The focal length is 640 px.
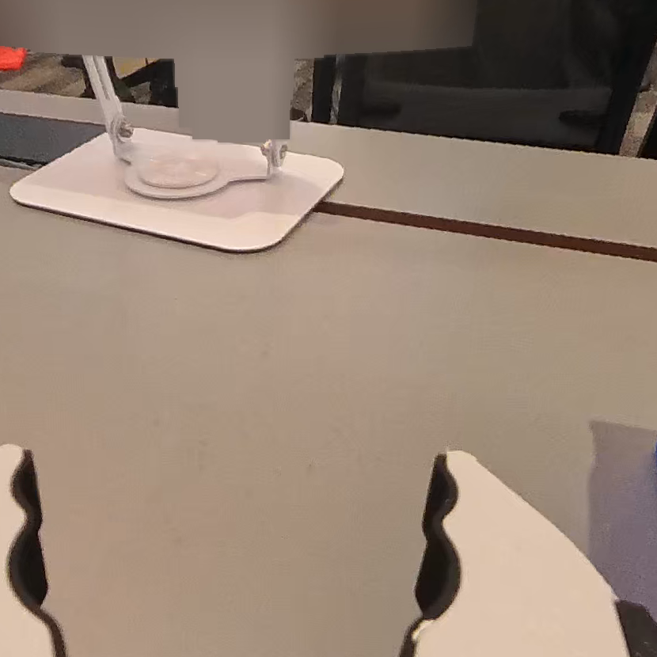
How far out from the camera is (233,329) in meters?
0.37

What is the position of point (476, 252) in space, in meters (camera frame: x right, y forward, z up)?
(0.090, 0.463, 0.041)

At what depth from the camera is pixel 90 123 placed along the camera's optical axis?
0.64 m

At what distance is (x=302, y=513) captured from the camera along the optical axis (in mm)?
258

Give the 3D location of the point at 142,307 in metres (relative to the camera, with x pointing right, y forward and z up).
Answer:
(-0.115, 0.383, 0.009)

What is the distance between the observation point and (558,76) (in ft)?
4.11

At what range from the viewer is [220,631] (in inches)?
8.16

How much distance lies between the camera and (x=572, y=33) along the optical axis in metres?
1.21

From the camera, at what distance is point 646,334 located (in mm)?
389

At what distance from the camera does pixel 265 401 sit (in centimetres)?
31.8

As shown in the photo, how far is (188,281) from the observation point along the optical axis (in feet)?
1.35
